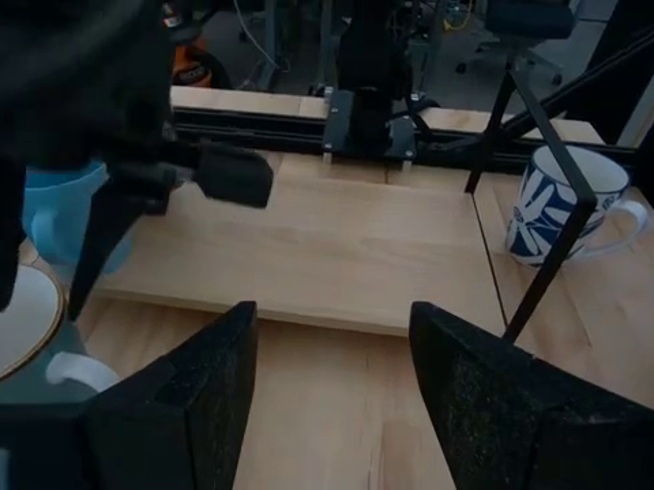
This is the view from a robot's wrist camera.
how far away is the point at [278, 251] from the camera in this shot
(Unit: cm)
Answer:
Somewhere near 40.4 centimetres.
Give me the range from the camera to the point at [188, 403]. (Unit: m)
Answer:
Estimated at 0.059 metres.
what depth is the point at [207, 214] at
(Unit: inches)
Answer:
That's 17.1 inches.
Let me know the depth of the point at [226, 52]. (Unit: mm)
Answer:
The point at [226, 52] sits about 2942 millimetres away.
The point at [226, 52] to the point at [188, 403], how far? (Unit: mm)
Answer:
I'd say 3239 millimetres.
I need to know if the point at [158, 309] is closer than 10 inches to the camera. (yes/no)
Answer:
No
